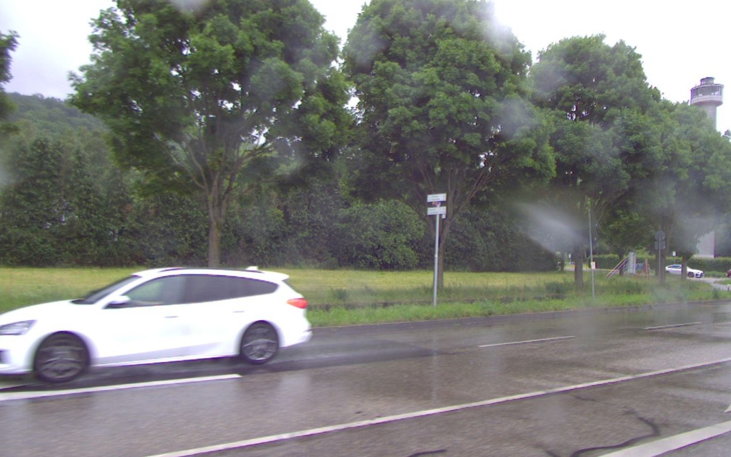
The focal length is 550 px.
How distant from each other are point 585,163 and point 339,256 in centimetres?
3236

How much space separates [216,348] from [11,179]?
39704mm

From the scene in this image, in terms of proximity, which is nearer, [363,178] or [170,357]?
[170,357]

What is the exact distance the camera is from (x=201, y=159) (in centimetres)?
1962

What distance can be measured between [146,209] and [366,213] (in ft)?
65.0

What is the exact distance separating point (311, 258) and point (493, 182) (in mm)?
31902

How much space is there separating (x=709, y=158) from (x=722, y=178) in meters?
1.30

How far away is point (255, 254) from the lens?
4971 centimetres

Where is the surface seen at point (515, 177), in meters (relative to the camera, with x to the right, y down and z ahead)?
(6.48, -2.09, 23.76)

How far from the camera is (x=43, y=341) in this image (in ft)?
31.2

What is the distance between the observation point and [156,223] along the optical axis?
4466 centimetres

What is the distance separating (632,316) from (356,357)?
1505cm

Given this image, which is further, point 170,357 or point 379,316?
point 379,316

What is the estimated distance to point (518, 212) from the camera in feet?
98.0

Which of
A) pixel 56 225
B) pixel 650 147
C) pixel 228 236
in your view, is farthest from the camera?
pixel 228 236

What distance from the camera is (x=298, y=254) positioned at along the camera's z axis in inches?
2027

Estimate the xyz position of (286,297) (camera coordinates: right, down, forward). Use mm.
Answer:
(-1283, 1065, 8781)

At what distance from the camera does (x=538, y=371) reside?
768 cm

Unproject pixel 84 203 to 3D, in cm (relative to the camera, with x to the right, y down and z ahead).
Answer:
(-2172, -183, 4239)

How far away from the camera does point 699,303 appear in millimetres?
23533

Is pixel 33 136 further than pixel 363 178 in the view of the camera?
Yes

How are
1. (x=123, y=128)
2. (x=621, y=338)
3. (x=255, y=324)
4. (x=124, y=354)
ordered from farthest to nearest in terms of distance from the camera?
(x=123, y=128)
(x=621, y=338)
(x=255, y=324)
(x=124, y=354)

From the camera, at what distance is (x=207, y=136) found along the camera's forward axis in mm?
16750
